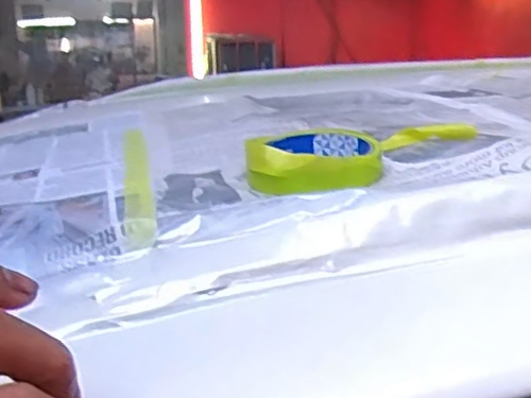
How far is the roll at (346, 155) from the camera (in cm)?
45.4
